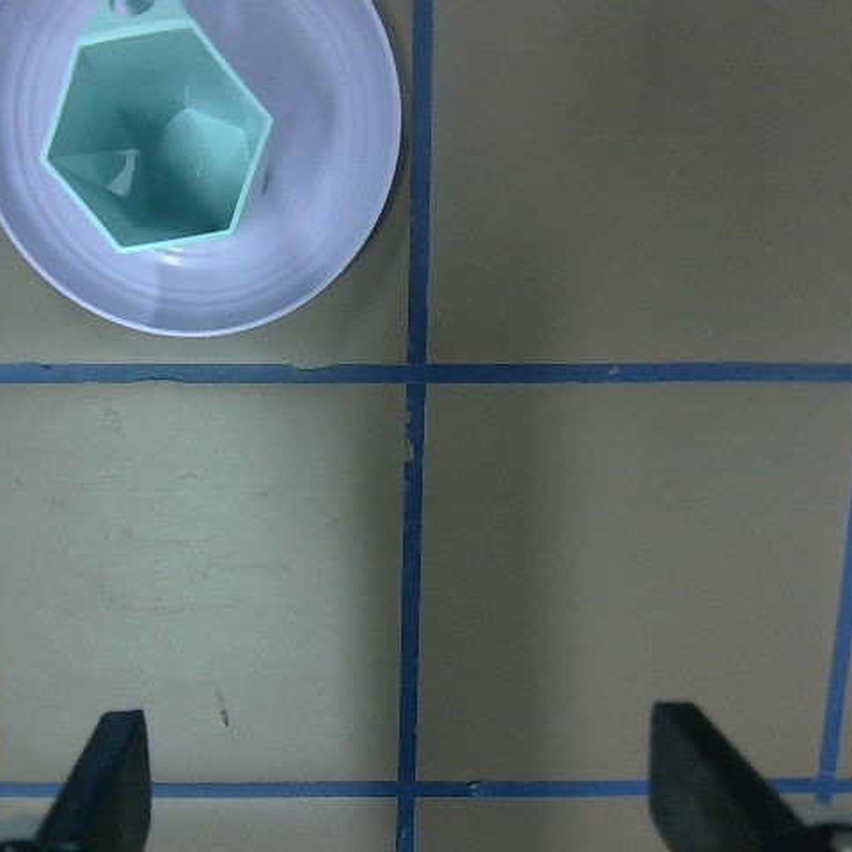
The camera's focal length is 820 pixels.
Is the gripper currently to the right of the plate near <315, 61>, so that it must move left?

yep

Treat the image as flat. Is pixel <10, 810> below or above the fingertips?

below

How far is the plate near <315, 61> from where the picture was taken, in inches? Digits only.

15.5

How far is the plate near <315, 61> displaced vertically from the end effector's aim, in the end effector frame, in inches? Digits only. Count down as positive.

-8.1

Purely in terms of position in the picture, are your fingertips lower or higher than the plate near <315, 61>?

lower

